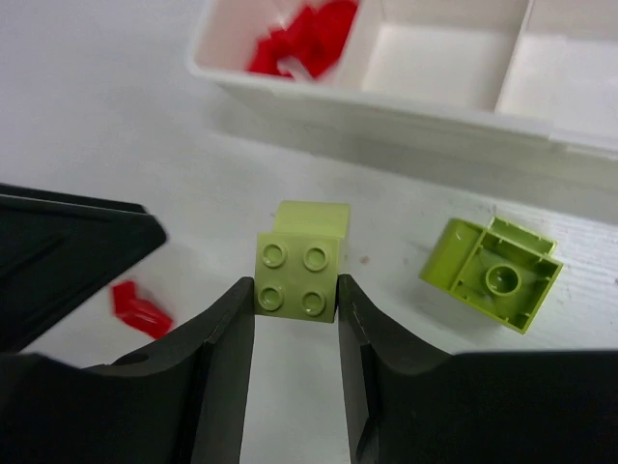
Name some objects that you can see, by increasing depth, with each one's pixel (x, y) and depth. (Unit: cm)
white divided box: [524, 85]; 21.5 cm
red toy brick: [141, 314]; 26.9 cm

